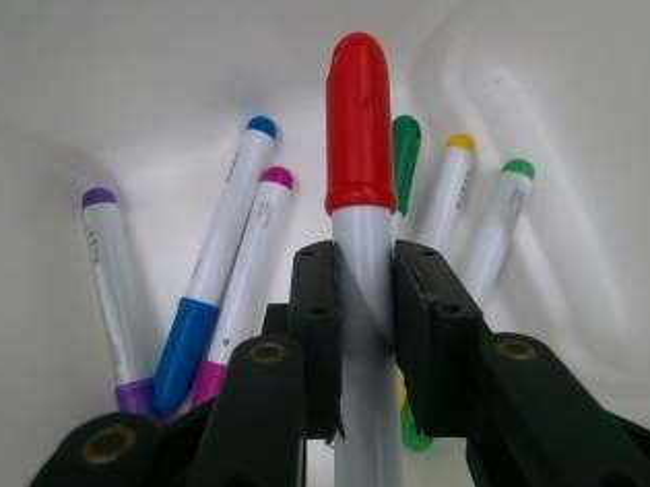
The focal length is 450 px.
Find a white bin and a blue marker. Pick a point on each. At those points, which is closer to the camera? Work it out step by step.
White bin: at (60, 95), depth ≈ 16.0 cm
Blue marker: at (192, 325), depth ≈ 18.5 cm
Depths: 16.0 < 18.5
Answer: white bin
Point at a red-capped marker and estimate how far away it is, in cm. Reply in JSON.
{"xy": [360, 195], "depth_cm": 10.6}
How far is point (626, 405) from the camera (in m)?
0.193
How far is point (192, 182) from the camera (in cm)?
21.2
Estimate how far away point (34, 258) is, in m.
0.176
